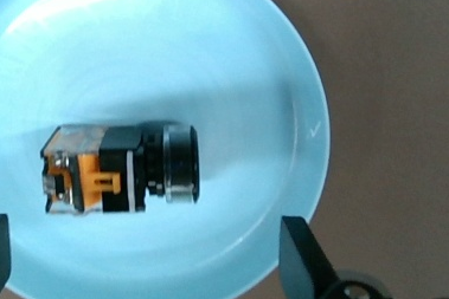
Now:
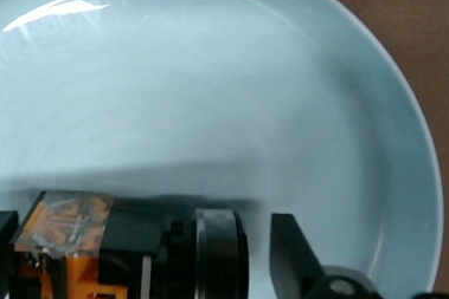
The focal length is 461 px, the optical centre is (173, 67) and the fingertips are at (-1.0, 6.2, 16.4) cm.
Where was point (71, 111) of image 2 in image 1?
[73, 68]
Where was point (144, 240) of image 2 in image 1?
[128, 142]
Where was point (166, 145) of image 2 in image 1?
[141, 85]
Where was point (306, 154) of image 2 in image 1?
[238, 84]
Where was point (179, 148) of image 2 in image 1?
[150, 86]
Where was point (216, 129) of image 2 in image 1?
[174, 71]
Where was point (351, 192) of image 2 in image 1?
[270, 109]
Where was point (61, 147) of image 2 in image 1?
[68, 94]
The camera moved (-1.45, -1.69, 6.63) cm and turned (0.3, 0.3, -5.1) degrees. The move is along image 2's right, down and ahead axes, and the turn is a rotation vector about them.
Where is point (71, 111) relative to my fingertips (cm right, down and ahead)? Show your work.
Same point in image 1: (73, 68)
Lens distortion: small
Corrected for the turn = (73, 68) rotated by (-0.3, -0.3, 5.1) degrees = (71, 61)
Disparity in y = 61 − 111 = -50 px
Pixels from centre = 61 − 67 = -6 px
Depth = (focal length × move down − pixels from centre × move ahead) / disparity = (461 × (-1.69) − (-6) × 6.63) / (-50) = (-779.09 − (-39.78)) / (-50) = -739.31 / (-50) = 14.8 cm
Right of the camera = (x − centre x) × depth / focal length = (71 − 173) × 14.8 / 461 = -3.3 cm
Down from the camera = (y − centre y) × depth / focal length = (111 − 67) × 14.8 / 461 = 1.4 cm
Offset = (right, down, depth) − fingertips = (-3.3, 1.4, 14.8) − (-1.0, 6.2, 16.4) = (-2.3, -4.8, -1.6) cm
Would the fingertips close on that exact spot? no
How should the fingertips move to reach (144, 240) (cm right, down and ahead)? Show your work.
Same point in image 1: (128, 142)
Lens distortion: small
Corrected for the turn = (128, 142) rotated by (-0.3, -0.3, 5.1) degrees = (119, 140)
Disparity in y = 140 − 240 = -100 px
Pixels from centre = 140 − 67 = 73 px
Depth = (focal length × move down − pixels from centre × move ahead) / disparity = (461 × (-1.69) − 73 × 6.63) / (-100) = (-779.09 − 483.99) / (-100) = -1263.08 / (-100) = 12.6 cm
Right of the camera = (x − centre x) × depth / focal length = (144 − 173) × 12.6 / 461 = -0.8 cm
Down from the camera = (y − centre y) × depth / focal length = (240 − 67) × 12.6 / 461 = 4.7 cm
Offset = (right, down, depth) − fingertips = (-0.8, 4.7, 12.6) − (-1.0, 6.2, 16.4) = (0.2, -1.5, -3.8) cm
Would the fingertips close on that exact spot? maybe
